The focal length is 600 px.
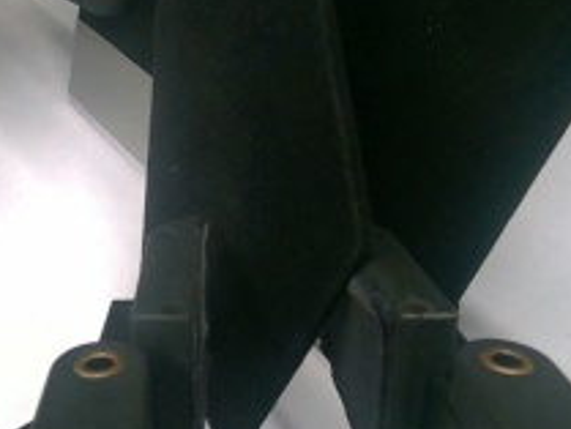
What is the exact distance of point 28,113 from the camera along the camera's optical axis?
8.40 inches

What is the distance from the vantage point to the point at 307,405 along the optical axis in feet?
0.46

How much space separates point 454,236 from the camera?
10.0 cm

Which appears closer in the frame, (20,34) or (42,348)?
(42,348)

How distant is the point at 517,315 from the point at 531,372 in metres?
0.08

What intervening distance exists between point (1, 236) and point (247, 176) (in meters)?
0.12

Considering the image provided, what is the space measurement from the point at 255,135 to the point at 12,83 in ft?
0.57

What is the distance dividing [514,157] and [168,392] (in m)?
0.07

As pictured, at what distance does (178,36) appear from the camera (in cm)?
10.5

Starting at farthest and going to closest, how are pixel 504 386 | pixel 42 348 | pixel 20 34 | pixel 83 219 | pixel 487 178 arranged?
pixel 20 34, pixel 83 219, pixel 42 348, pixel 487 178, pixel 504 386

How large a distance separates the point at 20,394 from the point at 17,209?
6.5cm

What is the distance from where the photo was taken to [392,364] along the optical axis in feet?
0.23

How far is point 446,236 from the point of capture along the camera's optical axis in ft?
0.33

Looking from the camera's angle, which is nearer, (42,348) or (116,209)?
(42,348)

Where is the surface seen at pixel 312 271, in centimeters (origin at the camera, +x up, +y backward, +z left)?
(-0.8, -8.5, -0.4)

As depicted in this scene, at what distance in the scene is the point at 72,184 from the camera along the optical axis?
18.9 cm

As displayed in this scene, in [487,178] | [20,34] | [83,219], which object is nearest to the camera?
[487,178]

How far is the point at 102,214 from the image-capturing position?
180mm

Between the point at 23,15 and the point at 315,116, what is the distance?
218 mm

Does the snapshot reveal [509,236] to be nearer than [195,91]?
No

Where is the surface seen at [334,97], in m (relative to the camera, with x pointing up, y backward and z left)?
(0.016, -0.084, -0.007)

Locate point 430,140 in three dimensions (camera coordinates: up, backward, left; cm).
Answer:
(1.2, -9.9, -2.3)

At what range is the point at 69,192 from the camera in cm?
18.7
